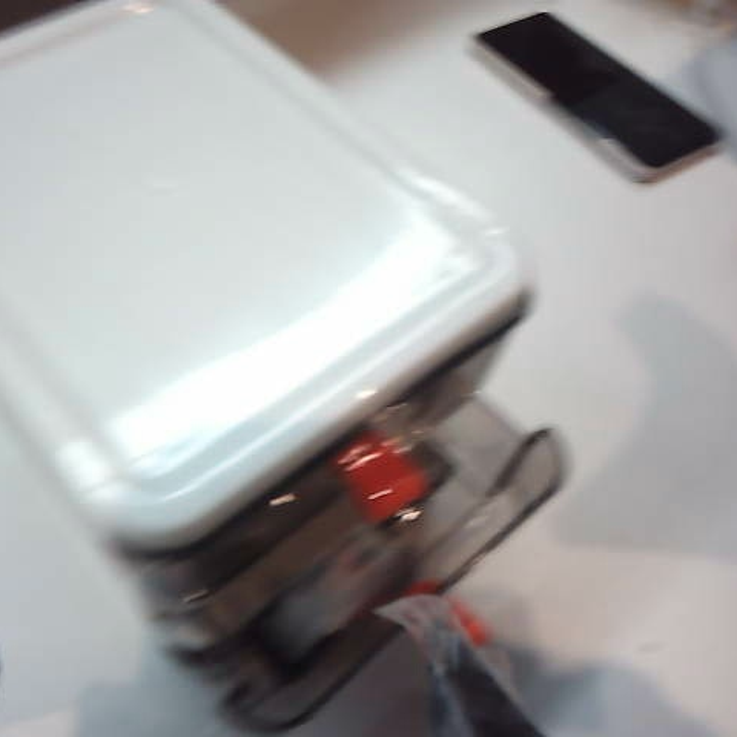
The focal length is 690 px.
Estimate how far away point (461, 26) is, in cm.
50.8
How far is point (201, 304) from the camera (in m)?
0.165
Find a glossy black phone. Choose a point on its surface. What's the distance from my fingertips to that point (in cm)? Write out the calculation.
Where the fingertips would meet: pixel (209, 649), depth ≈ 9.5 cm
Glossy black phone: pixel (641, 129), depth ≈ 43.5 cm
Ahead = object depth − fingertip depth = 43.5 − 9.5 = 34.0 cm
Right of the fingertips ≈ 23.5 cm
Down from the fingertips ≈ -18.7 cm
Total distance = √(ahead² + right² + down²) = √(34.0² + 23.5² + (-18.7)²) = 45.4 cm
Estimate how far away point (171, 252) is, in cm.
17.4
